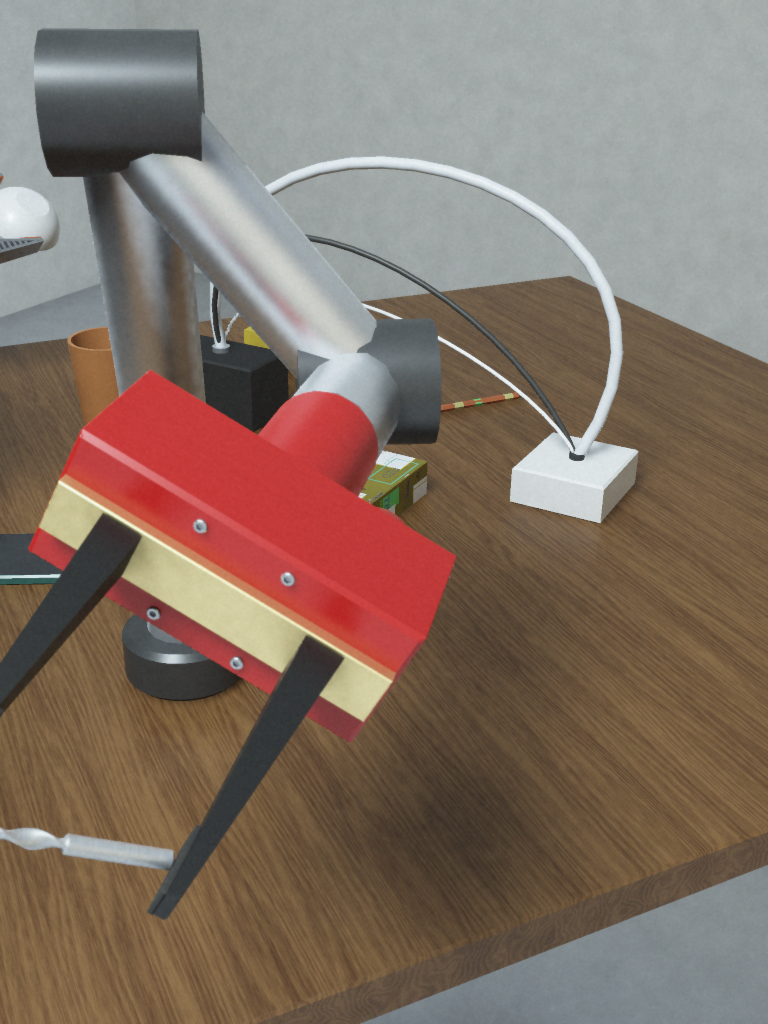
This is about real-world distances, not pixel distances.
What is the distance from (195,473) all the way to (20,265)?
395.9cm

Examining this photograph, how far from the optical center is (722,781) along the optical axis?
68.9 centimetres

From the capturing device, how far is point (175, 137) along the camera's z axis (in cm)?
50.2

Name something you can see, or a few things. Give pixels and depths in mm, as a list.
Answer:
- bowl [28,216]: 1206 mm

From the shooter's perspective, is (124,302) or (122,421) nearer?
(122,421)

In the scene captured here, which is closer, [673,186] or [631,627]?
[631,627]

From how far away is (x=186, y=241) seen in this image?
0.531 meters

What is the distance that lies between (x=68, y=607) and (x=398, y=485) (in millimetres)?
630

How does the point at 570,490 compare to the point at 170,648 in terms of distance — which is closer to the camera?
the point at 170,648

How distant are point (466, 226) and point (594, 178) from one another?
0.477 meters

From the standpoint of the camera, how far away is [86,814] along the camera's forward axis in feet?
2.152

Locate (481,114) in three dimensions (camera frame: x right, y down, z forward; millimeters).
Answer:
(311, -1269, 3783)

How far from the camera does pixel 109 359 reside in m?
1.010

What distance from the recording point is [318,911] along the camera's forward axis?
0.594 m

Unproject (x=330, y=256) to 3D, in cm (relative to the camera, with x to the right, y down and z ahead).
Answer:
(-19.3, -92.1, 427.2)

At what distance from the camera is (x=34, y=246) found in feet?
3.934

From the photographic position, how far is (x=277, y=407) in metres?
1.170

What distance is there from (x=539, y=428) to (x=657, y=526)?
0.220 metres
